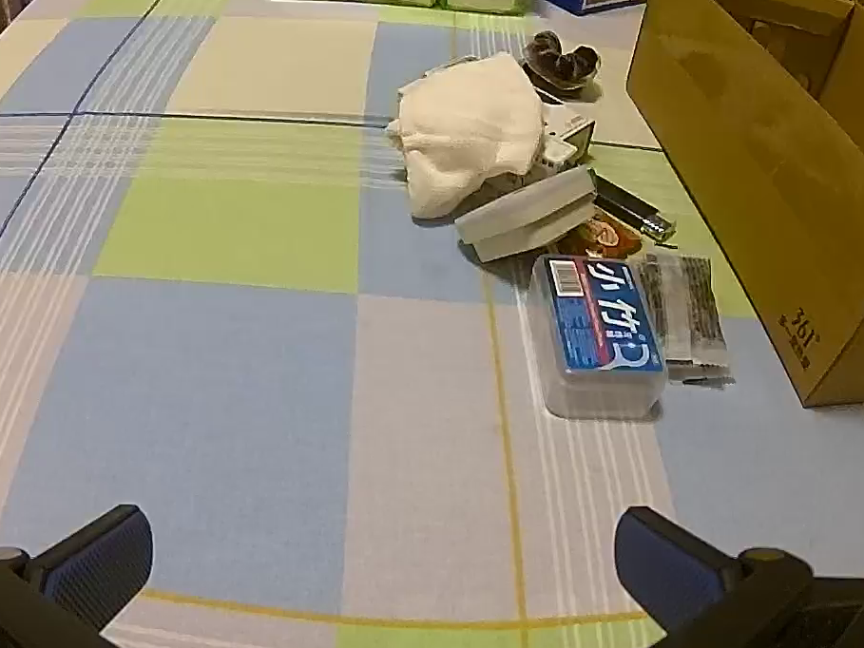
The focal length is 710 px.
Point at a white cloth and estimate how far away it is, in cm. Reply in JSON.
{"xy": [470, 120], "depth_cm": 39.8}
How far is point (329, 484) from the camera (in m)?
0.30
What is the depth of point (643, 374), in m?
0.31
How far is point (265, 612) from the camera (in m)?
0.26
